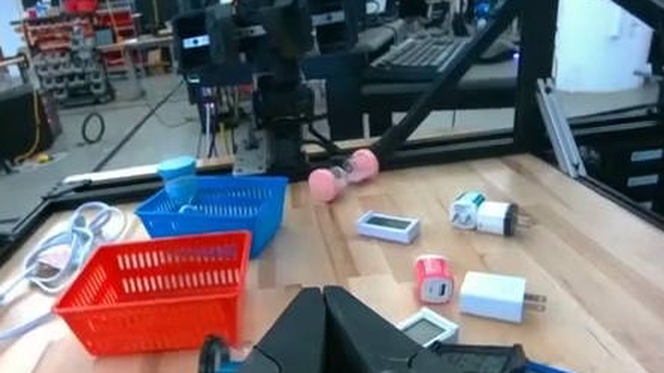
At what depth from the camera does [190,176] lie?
53.0 cm

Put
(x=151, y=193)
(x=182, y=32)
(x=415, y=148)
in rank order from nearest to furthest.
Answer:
(x=182, y=32) → (x=151, y=193) → (x=415, y=148)

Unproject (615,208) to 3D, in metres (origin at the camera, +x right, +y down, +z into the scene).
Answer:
(0.311, 0.025, 0.567)

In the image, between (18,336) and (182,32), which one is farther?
(182,32)

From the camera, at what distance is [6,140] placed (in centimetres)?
374.6

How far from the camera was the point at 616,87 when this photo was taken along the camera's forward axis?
12.894ft

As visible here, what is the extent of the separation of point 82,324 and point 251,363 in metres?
0.35

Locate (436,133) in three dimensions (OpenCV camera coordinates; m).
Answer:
(0.168, -0.085, 0.824)

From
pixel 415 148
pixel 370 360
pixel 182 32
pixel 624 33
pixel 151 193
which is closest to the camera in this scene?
pixel 370 360

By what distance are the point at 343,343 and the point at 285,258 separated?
17.18 inches

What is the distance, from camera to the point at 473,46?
2.316 feet

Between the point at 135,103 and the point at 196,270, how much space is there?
16.777 feet

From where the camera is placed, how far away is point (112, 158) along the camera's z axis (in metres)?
3.63

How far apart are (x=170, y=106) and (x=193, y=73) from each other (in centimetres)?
484.1

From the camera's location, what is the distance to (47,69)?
4.47 meters

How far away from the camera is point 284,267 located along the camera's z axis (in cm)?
49.5

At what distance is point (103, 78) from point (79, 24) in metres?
0.53

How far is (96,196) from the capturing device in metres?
0.69

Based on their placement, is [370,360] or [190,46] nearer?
[370,360]

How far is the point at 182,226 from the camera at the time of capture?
50.5 cm

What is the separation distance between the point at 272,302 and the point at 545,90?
508mm

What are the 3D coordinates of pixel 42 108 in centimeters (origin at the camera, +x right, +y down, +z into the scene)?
(-253.9, -69.5, 402.8)

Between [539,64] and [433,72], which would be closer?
[539,64]
